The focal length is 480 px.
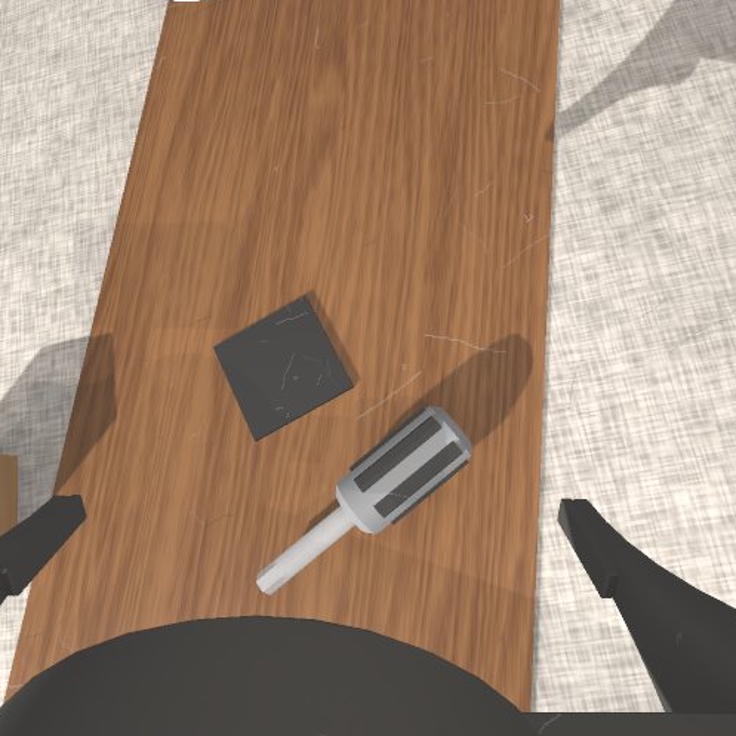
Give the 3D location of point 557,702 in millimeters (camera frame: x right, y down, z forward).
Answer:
(69, 121, 168)

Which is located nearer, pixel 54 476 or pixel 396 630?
pixel 396 630

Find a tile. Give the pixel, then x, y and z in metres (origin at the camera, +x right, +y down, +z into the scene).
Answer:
(282, 368), at (-0.038, 0.000, 0.215)

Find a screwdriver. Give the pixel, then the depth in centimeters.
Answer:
(381, 487), 17.2 centimeters

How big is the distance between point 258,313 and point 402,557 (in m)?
0.126

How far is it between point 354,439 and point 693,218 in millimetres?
171

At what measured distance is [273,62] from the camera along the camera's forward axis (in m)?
0.263

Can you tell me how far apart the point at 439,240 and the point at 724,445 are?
5.56 inches

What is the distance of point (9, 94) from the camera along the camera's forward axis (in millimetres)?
296

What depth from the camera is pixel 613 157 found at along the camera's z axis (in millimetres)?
217

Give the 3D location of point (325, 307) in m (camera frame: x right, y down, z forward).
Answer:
(-0.020, -0.028, 0.222)

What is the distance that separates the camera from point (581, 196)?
21.5 centimetres

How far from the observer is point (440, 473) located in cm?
17.4

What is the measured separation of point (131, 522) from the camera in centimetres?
21.3

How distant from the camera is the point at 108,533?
8.40 inches

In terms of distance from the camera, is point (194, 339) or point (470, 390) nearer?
point (470, 390)

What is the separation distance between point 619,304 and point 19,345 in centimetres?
28.8

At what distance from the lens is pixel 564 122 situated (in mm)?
225
